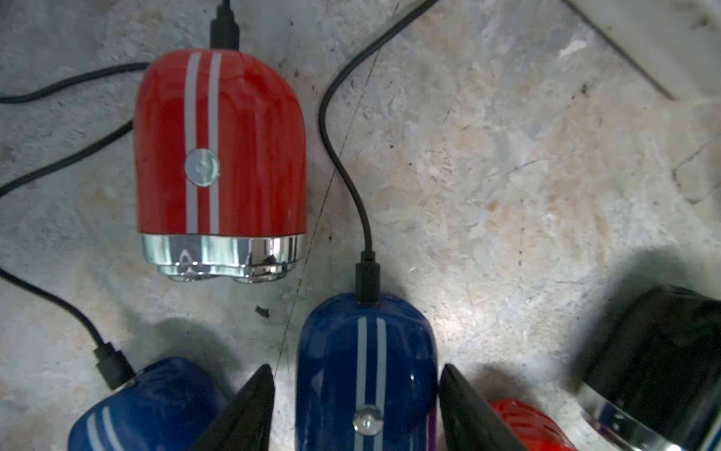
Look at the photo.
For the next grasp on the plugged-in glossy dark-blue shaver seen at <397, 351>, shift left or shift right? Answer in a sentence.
Measured against the claw, the plugged-in glossy dark-blue shaver seen at <397, 351> lies right.
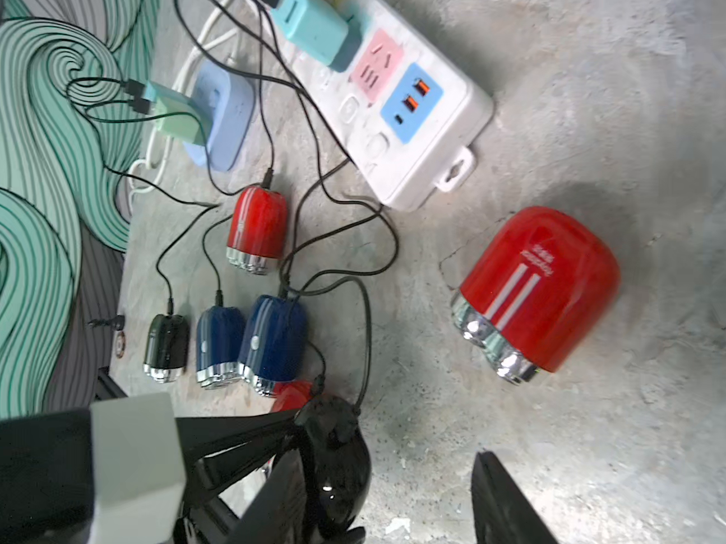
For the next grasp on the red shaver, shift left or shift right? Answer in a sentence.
Measured against the claw, the red shaver lies right.
